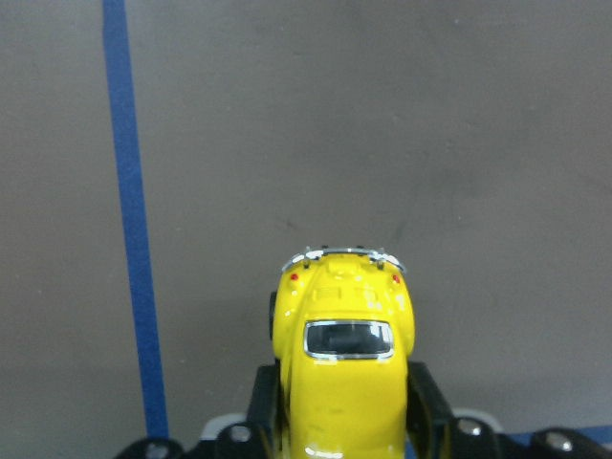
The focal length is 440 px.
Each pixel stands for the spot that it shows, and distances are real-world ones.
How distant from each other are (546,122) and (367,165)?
80mm

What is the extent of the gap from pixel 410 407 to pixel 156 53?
0.165m

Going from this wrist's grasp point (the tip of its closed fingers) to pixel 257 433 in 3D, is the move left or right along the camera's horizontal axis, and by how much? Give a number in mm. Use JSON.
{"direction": "left", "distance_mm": 24}

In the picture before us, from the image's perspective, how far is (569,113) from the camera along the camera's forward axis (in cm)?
19.2

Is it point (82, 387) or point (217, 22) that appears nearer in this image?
point (217, 22)

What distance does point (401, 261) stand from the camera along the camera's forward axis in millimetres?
200

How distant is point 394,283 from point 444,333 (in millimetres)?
76

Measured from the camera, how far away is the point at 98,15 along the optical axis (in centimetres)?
17.7

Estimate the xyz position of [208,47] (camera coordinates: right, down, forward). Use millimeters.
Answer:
(-40, -74, 181)

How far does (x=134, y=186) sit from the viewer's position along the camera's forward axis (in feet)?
0.622

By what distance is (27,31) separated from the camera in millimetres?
177

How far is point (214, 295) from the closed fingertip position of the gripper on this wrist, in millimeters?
72

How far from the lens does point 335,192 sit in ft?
0.635

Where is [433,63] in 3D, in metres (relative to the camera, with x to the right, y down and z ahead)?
(0.052, -0.069, 0.186)

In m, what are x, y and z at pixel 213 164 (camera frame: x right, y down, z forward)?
(-0.040, -0.027, 0.189)

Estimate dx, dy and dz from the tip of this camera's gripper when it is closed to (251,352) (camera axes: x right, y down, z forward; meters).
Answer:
(-0.038, -0.001, 0.045)

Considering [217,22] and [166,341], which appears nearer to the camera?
[217,22]

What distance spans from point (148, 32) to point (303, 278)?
119 mm

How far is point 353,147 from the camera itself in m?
0.190

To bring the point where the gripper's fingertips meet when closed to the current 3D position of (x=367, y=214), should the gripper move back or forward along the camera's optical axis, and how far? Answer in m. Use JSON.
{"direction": "forward", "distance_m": 0.036}

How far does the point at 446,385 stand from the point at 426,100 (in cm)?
13.2

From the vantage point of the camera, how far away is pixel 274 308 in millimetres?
146

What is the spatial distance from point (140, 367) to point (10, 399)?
0.062 m

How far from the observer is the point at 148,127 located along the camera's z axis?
18.6cm
